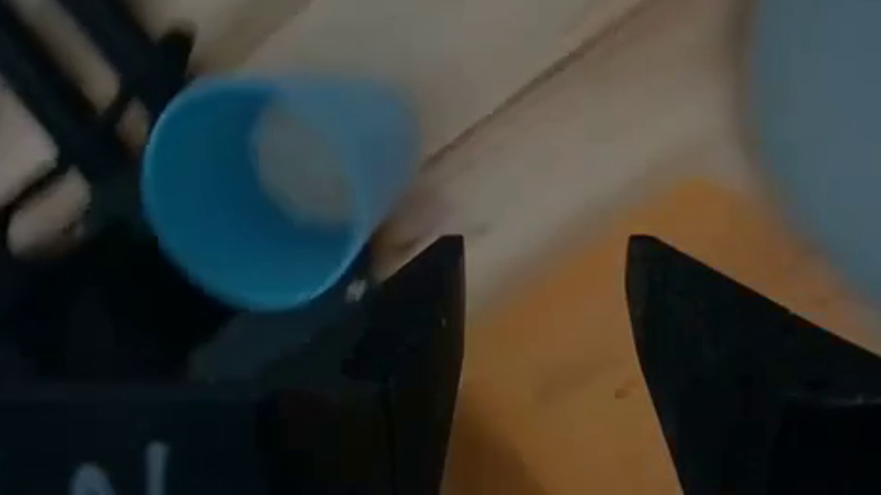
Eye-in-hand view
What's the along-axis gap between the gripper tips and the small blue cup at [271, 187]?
0.188 m

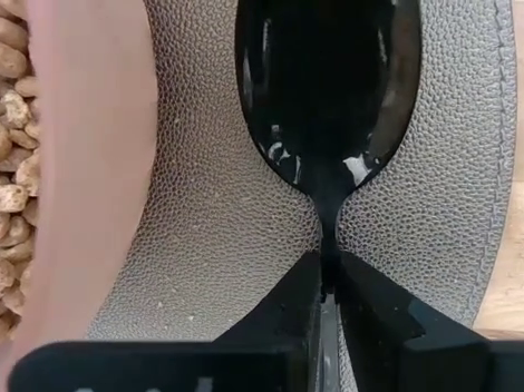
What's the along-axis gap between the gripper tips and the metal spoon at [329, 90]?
0.007 m

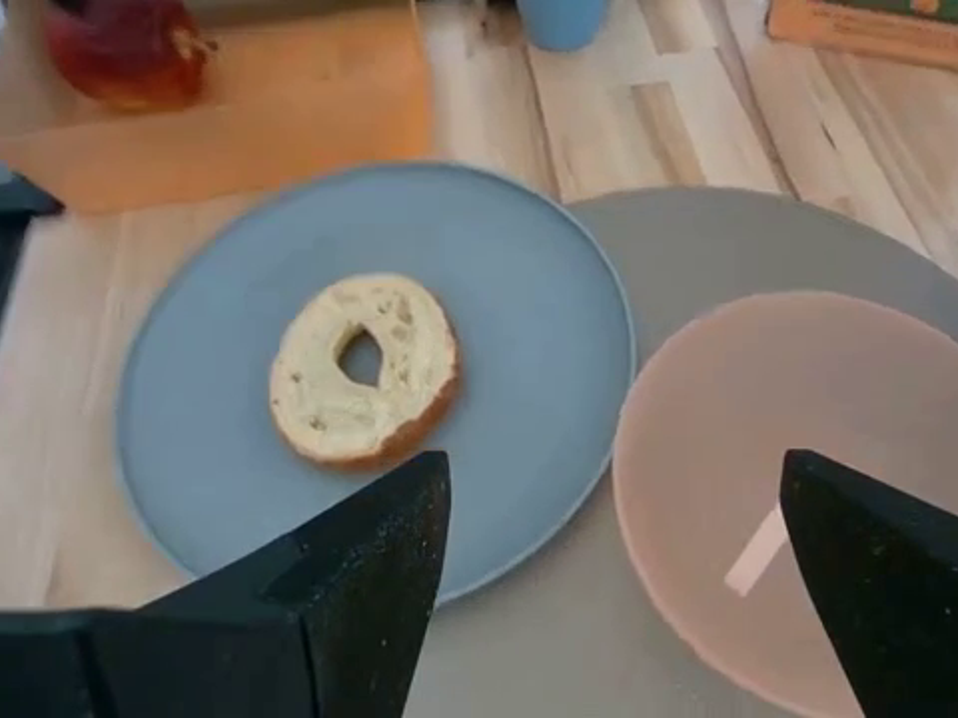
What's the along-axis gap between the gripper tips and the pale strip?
0.153 m

